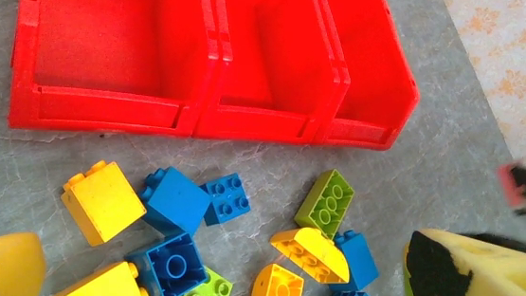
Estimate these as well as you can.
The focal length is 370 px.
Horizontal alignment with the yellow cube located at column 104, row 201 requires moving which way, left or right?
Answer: left
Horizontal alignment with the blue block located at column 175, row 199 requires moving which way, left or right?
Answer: left
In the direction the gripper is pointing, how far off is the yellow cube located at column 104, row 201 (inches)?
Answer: 4.2 in
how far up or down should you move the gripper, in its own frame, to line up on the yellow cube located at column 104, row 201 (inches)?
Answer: down by 2.9 in
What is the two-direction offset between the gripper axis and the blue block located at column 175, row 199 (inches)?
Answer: left by 1.2 in; down by 3.5 in
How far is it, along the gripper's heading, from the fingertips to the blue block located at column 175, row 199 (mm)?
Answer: 129 mm
